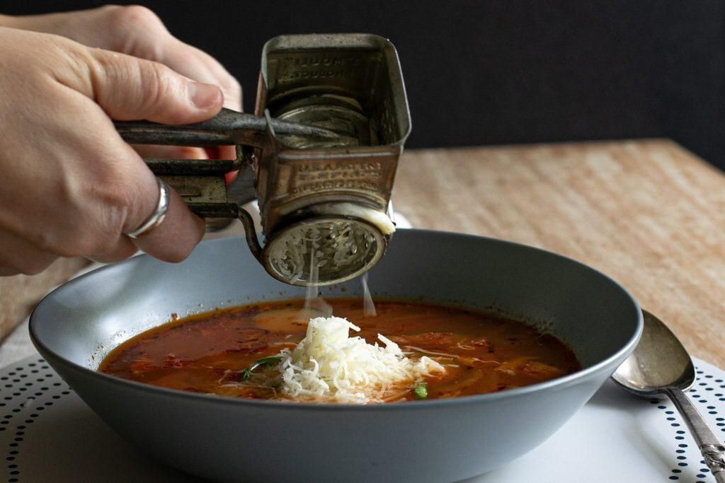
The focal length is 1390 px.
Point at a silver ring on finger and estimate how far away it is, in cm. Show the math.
Pixel: (155, 214)
Endpoints: (134, 239), (168, 186)
Size in the image = √((168 - 134)² + (239 - 186)²) = 63 px
Physical size ≈ 2.2 cm
Distance from the camera = focal length · physical size / size in the image = 1390 · 2.2 / 63 = 48.5 cm
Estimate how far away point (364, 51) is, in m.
0.484
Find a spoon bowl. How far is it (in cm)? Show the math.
Pixel: (656, 362)
Endpoints: (638, 394), (671, 331)
Size in the image = √((671 - 638)² + (394 - 331)²) = 71 px
Physical size ≈ 2.8 cm
Distance from the camera = focal length · physical size / size in the image = 1390 · 2.8 / 71 = 54.8 cm
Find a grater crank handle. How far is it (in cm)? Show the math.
Pixel: (216, 130)
Endpoints: (118, 132), (333, 132)
Size in the image = 333 - 118 = 215 px
Physical size ≈ 7.3 cm
Distance from the camera = focal length · physical size / size in the image = 1390 · 7.3 / 215 = 47.2 cm
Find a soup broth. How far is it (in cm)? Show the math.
Pixel: (283, 327)
Endpoints: (102, 363), (570, 349)
Size in the image = √((570 - 102)² + (363 - 349)²) = 468 px
Physical size ≈ 18.2 cm
Distance from the camera = focal length · physical size / size in the image = 1390 · 18.2 / 468 = 54.1 cm
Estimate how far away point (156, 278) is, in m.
0.561
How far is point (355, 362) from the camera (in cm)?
49.6
